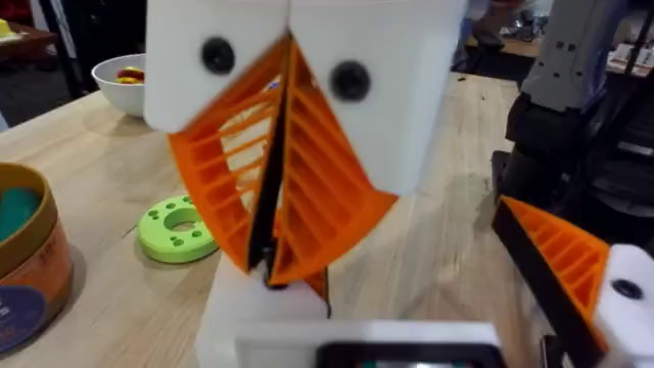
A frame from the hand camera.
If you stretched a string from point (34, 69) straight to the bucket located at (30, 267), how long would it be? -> 156 inches
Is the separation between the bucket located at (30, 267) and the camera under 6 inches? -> no
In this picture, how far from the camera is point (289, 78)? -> 5 inches
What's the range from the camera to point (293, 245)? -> 6 inches
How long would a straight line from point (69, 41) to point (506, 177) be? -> 117 inches
